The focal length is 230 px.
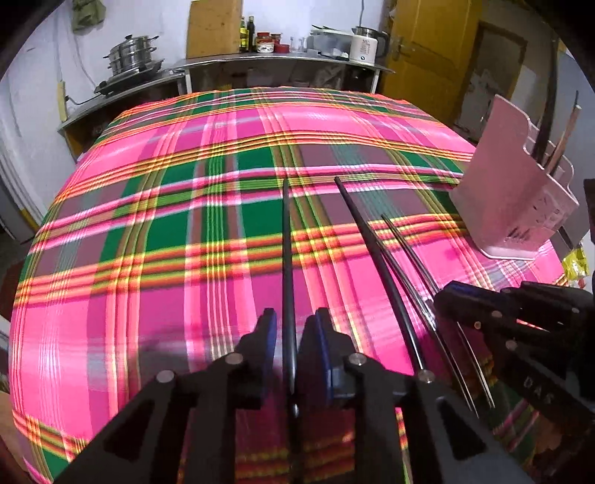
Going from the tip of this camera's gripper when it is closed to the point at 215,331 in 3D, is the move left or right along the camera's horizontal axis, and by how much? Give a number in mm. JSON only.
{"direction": "left", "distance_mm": 44}

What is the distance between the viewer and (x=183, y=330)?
0.117 meters

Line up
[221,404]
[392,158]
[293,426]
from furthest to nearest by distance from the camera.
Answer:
[392,158]
[293,426]
[221,404]

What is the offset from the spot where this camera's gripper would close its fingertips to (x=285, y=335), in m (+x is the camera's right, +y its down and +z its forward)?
(-0.005, 0.009, -0.009)

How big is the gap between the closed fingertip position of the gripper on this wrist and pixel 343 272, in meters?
0.044

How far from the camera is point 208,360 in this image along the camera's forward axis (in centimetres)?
11.0

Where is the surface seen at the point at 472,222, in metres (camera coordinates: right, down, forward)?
(0.185, -0.034, 0.182)

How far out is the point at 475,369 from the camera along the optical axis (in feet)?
0.354

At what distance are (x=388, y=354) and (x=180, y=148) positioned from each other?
284mm

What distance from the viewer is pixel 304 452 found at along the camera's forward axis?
8.5 cm

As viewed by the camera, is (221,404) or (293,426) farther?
(293,426)

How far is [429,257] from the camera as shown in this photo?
0.523 feet

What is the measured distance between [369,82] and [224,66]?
2.838 ft

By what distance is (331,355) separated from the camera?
80 mm

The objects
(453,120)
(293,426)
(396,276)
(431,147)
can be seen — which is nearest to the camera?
(293,426)

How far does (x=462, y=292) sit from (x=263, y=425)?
0.141 m

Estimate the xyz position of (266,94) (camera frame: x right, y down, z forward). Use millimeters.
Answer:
(-53, -309, 357)

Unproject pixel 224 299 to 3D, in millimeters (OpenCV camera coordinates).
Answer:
(-42, 26, 131)

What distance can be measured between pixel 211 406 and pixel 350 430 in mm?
83

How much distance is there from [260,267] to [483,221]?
0.214m

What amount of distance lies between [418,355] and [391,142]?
0.269 m

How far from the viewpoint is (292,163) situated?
21.0 cm

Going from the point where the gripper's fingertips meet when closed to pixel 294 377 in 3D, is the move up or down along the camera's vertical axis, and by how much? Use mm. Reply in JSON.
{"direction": "down", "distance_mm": 27}

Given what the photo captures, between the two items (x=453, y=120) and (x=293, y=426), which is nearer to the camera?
(x=293, y=426)

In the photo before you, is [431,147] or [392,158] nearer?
[392,158]

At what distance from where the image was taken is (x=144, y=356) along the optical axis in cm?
10.4

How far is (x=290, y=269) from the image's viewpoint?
0.146 metres
